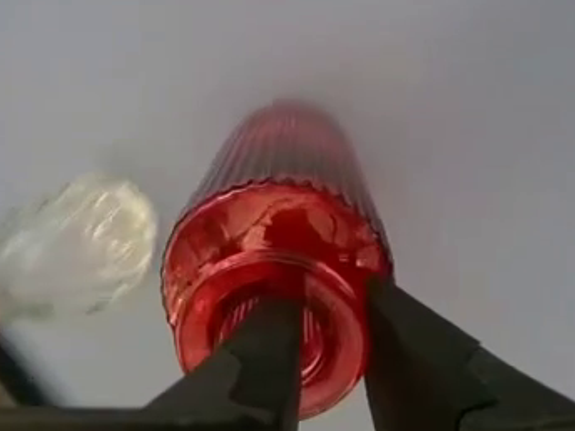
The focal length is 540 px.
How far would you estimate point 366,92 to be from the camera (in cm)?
21.7

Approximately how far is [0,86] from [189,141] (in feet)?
0.334

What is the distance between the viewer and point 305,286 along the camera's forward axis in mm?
97

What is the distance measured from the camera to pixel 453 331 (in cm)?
8.1

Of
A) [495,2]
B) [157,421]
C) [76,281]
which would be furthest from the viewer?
[76,281]

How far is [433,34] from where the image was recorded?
206 millimetres

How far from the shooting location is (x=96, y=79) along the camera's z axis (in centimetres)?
24.5

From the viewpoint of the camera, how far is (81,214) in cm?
25.9

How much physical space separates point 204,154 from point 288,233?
0.468 feet

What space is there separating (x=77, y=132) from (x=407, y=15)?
0.156 meters

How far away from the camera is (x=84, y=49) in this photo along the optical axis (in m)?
0.243

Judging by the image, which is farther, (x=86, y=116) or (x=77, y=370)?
(x=77, y=370)

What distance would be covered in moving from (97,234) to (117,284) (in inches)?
1.05

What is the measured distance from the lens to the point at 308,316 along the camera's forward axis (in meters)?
0.098

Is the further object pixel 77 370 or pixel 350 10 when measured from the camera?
pixel 77 370

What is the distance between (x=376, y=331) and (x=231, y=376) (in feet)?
0.103

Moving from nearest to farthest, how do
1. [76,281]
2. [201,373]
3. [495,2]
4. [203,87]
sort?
[201,373], [495,2], [203,87], [76,281]

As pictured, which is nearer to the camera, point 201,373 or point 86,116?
point 201,373

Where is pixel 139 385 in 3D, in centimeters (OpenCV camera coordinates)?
(-7.5, 8.6, 27.5)

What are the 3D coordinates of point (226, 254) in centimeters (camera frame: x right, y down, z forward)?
(-1.2, 0.7, 10.4)

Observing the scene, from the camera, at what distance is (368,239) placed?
106 mm

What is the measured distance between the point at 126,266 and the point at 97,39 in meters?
0.106

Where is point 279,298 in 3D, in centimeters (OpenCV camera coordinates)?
(-0.1, 1.4, 9.5)
